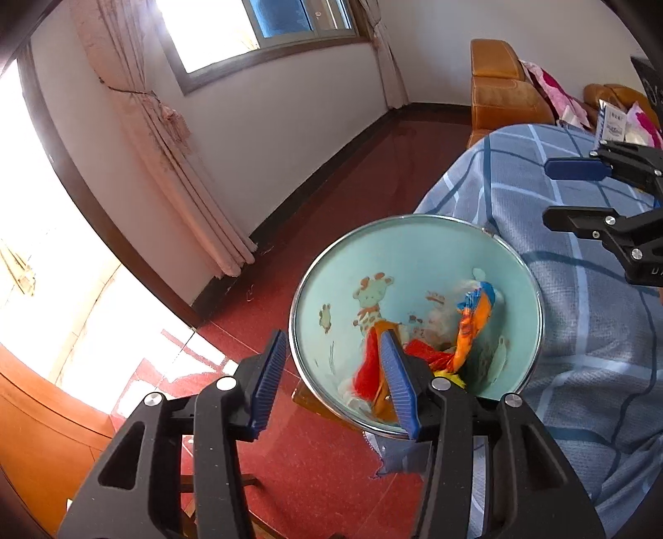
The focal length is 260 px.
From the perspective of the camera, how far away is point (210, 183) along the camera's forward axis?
841 millimetres

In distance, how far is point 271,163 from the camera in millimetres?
1210

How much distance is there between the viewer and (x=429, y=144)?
66.77 inches

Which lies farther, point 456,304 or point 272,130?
point 272,130

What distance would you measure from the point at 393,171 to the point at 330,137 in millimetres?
478

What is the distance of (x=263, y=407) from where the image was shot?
7.5 centimetres

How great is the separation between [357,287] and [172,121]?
0.814m

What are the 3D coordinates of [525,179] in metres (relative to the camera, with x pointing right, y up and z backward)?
(0.250, 0.120, -0.243)

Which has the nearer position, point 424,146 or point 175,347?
point 175,347

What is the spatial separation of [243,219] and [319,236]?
0.383 m

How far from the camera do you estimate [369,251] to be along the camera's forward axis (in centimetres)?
28.7

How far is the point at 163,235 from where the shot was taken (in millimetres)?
815

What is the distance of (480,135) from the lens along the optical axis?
832mm

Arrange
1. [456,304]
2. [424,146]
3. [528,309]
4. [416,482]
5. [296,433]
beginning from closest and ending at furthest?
[528,309] → [456,304] → [416,482] → [296,433] → [424,146]

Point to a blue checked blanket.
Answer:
(580, 290)

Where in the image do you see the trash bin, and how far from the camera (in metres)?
[414, 315], 0.378 metres

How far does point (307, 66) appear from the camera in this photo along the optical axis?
116.6 cm

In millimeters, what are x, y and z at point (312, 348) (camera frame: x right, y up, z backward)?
(-18, -69, -225)

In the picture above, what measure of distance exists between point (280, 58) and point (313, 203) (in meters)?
0.899
